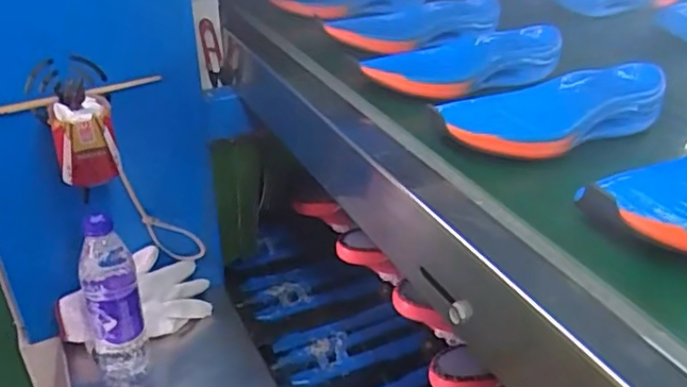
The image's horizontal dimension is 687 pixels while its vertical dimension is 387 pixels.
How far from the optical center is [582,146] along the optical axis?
0.532 meters

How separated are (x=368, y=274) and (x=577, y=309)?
2.186 feet

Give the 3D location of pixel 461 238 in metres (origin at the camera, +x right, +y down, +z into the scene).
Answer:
(0.079, 0.030, 0.423)

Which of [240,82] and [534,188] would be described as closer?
[534,188]

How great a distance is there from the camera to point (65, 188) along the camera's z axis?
769 millimetres

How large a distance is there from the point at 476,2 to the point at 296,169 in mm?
329

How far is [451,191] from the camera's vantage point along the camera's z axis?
0.477 m

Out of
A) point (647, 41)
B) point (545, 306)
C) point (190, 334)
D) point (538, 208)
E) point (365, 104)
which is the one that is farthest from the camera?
point (190, 334)

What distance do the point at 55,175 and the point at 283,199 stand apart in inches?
13.37

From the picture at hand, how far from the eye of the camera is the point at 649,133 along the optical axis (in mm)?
566

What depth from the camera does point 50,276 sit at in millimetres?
803

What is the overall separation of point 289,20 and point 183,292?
0.405 m

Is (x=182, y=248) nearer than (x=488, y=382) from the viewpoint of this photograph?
No

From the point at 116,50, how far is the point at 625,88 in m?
0.625

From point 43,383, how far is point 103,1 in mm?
533

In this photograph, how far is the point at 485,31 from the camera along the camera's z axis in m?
0.742

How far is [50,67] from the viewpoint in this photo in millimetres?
721

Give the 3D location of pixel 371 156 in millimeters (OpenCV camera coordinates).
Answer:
(23, -31, 522)

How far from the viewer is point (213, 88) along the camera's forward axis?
84.0 cm

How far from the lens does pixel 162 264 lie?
870 millimetres

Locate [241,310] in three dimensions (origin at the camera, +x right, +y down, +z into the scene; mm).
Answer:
(-154, 179, 953)

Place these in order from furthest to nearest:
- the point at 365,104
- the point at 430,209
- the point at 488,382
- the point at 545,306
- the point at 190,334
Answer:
the point at 190,334, the point at 488,382, the point at 365,104, the point at 430,209, the point at 545,306

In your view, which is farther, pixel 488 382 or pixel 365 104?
pixel 488 382
